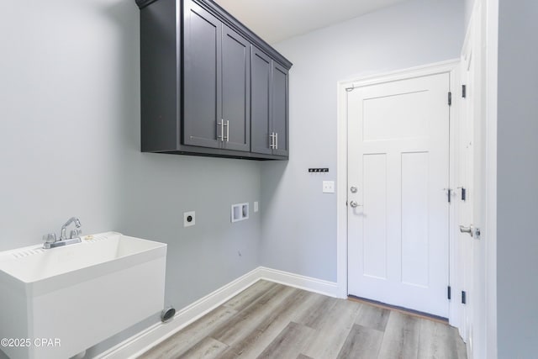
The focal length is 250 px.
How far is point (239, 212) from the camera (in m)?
2.662
